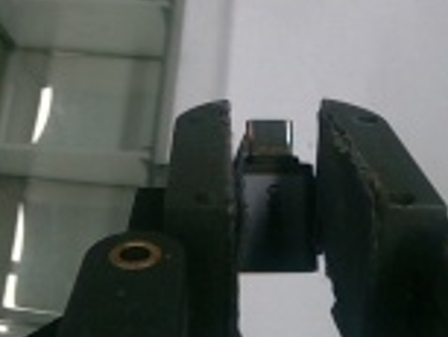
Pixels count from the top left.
Question: For the small dark latch located at column 273, row 203 and the spot at pixel column 27, row 7, which is farther from the camera?
A. the spot at pixel column 27, row 7
B. the small dark latch located at column 273, row 203
Answer: A

Question: Depth estimate for the spot at pixel column 203, row 321, please.
A. 1.6 inches
B. 0.8 inches
C. 3.1 inches
Answer: C

Question: If you stretched a string from the small dark latch located at column 273, row 203 straight to the spot at pixel column 133, row 92, how long would it be?
A. 5.9 inches
B. 10.3 inches
Answer: A

Question: Judging from the image, how far is the spot at pixel column 33, row 191 from the spot at pixel column 420, row 317?
A. 12.9 inches
B. 1.9 inches
C. 3.6 inches
D. 6.8 inches
Answer: D

Question: Guess how far the spot at pixel column 420, row 317 is from the lens.
A. 1.7 inches
B. 2.8 inches
Answer: B

Question: Let me know whether the spot at pixel column 133, row 92 is farther from the camera than 20 inches.
A. No
B. Yes
Answer: A

Question: I want to know how far the spot at pixel column 33, row 191 is from the camera.
A. 5.7 inches
B. 8.7 inches
C. 13.3 inches
Answer: B

Question: What is the depth value of the spot at pixel column 388, row 285?
A. 12.7 inches
B. 1.3 inches
C. 6.0 inches
D. 2.8 inches
Answer: D

